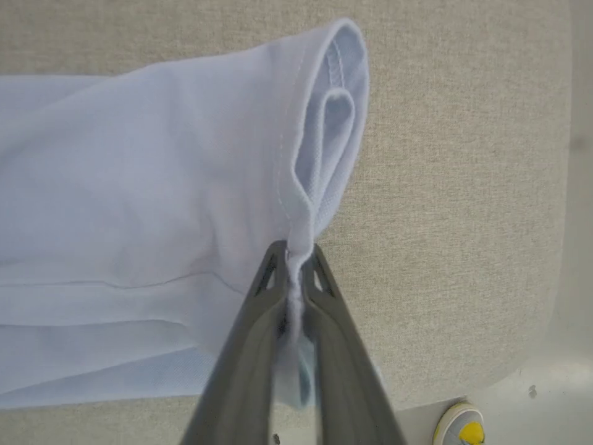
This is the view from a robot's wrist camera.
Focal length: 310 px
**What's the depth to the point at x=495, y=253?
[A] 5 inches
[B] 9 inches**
B

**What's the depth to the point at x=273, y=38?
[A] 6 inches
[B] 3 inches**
A

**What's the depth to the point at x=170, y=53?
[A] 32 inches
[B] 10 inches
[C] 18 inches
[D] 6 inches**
D

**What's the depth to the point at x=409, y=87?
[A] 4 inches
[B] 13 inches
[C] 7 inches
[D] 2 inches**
C

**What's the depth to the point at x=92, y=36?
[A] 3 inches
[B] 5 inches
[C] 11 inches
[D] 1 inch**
B

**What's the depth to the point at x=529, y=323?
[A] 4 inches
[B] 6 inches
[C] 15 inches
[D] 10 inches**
D

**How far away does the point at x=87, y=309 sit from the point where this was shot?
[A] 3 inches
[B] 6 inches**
B

